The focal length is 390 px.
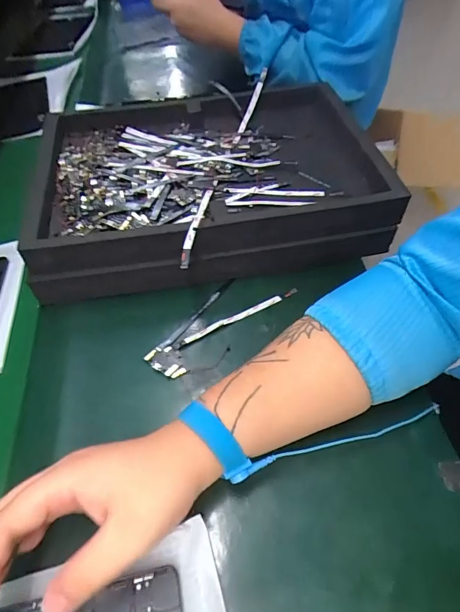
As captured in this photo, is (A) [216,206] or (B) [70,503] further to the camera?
(A) [216,206]

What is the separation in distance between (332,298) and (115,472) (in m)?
0.234

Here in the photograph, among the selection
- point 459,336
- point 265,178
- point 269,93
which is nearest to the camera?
point 459,336

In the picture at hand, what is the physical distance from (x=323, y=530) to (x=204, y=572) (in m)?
0.097

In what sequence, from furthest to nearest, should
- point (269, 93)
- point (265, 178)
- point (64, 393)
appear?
1. point (269, 93)
2. point (265, 178)
3. point (64, 393)

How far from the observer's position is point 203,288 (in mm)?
466

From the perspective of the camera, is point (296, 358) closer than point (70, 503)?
No

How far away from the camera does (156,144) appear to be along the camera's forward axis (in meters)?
0.550

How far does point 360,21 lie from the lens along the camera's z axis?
0.547 meters

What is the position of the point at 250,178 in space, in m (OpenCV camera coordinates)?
(0.027, -0.165, 0.501)

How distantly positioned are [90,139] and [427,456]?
581mm

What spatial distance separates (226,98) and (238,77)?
247mm

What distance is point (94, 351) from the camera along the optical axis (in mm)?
407

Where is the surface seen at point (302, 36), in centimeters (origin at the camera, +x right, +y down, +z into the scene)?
(11.2, -41.5, 59.6)

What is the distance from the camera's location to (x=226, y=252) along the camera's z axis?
0.440 metres

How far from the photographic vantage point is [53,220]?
457 millimetres

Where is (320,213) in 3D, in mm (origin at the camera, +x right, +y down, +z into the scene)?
(99, -101, 424)

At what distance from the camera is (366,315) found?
33.1 centimetres

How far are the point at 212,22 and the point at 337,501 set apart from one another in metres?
0.794

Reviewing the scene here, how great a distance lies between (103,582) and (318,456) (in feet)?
0.616

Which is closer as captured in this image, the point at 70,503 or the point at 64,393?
the point at 70,503

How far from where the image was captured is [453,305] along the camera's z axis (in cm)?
31.9

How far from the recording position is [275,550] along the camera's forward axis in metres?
0.300
